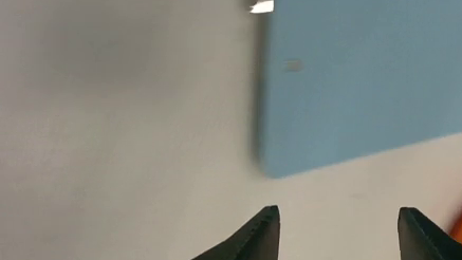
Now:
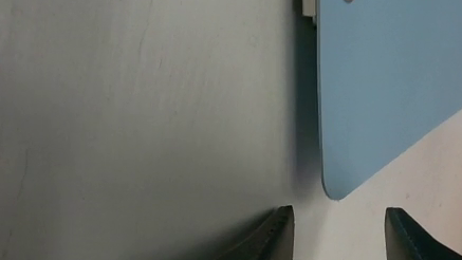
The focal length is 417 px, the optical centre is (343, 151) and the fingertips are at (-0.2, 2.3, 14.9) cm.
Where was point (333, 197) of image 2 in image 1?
[264, 177]
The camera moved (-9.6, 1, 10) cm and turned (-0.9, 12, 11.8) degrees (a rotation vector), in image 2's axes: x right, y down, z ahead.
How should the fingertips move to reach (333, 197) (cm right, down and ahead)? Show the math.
In image 1: (264, 177)
Lens distortion: small
With the camera's turn undone = (264, 177) rotated by (0.9, -12, -11.8) degrees = (176, 198)
Shift in x = 176 − 333 = -157 px
Pixels from centre = 176 − 343 = -167 px
Depth = (focal length × move right − pixels from centre × move ahead) ÷ shift = (417 × (-9.6) − (-167) × 10) ÷ (-157) = (-4003.2 − (-1670)) ÷ (-157) = -2333.2 ÷ (-157) = 14.9 cm
Right of the camera = (x − centre x) × depth ÷ focal length = (333 − 343) × 14.9 ÷ 417 = -0.4 cm
Down from the camera = (y − centre y) × depth ÷ focal length = (197 − 151) × 14.9 ÷ 417 = 1.6 cm
From the fingertips = (right, down, depth) − fingertips = (-0.4, 1.6, 14.9) − (-0.2, 2.3, 14.9) = (-0.2, -0.7, 0.0) cm
Between the fingers? yes
